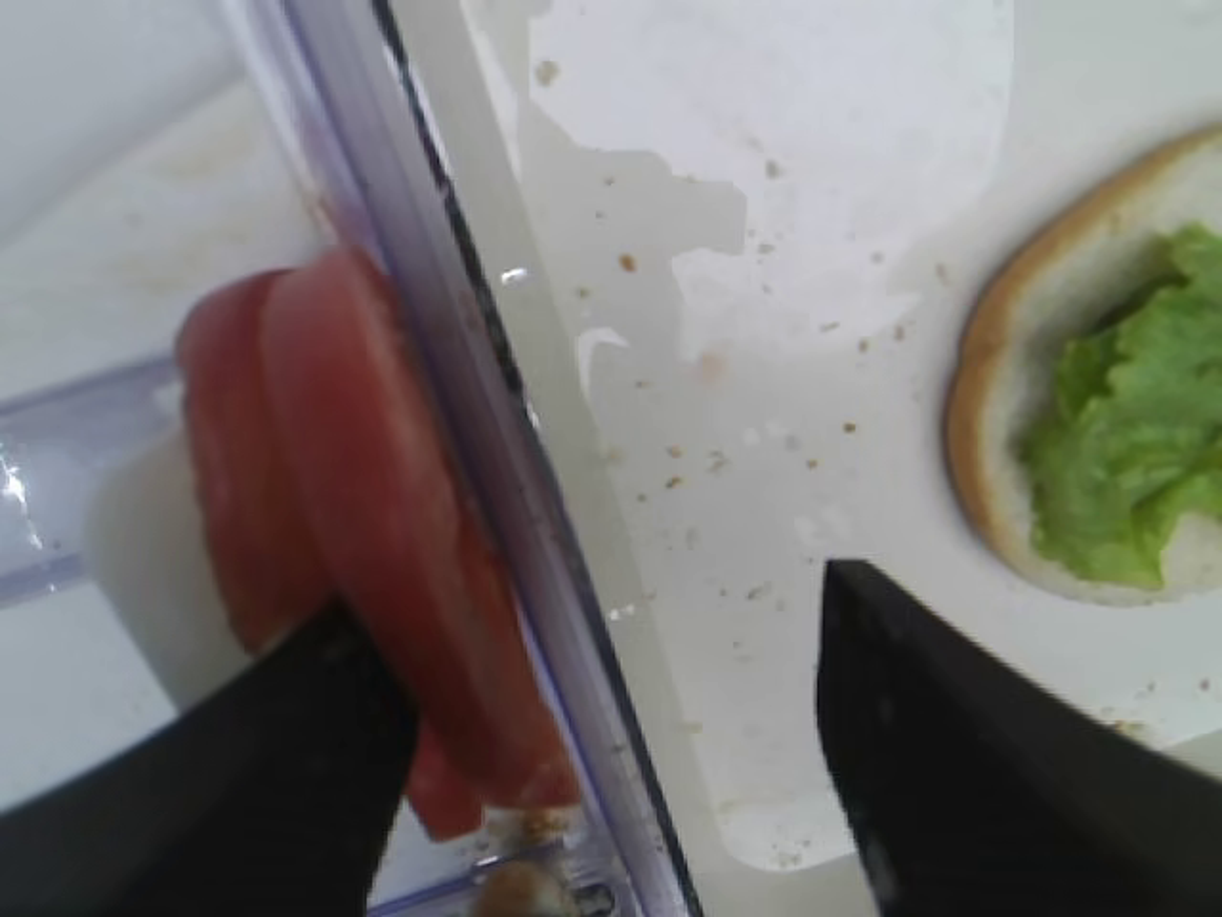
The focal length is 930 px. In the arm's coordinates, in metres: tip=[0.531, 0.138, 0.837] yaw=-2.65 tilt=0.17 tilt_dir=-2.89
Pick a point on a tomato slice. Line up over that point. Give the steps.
Tomato slice: at (401, 545)
Where the gripper would land: (567, 450)
Offset right in the image ≈ -0.026 m
Offset up in the image ≈ 0.019 m (as if seen from straight overhead; perspective puts the point's pixel below the landing spot)
Image right, in the arm's axes = (cos(yaw), sin(yaw)) = (cos(-2.65), sin(-2.65)) = (-0.882, -0.472)
Image up, in the arm's axes = (-sin(yaw), cos(yaw)) = (0.472, -0.882)
Move = offset right · image right + offset up · image up = -0.026 · (-0.882, -0.472) + 0.019 · (0.472, -0.882) = (0.032, -0.004) m
Target = tip + move = (0.531, 0.138) + (0.032, -0.004) = (0.563, 0.134) m
Distance to move = √(0.032² + (-0.004)²) = 0.032 m
Lined up to begin with (within 0.02 m)? 0.032 ≥ 0.02, so no
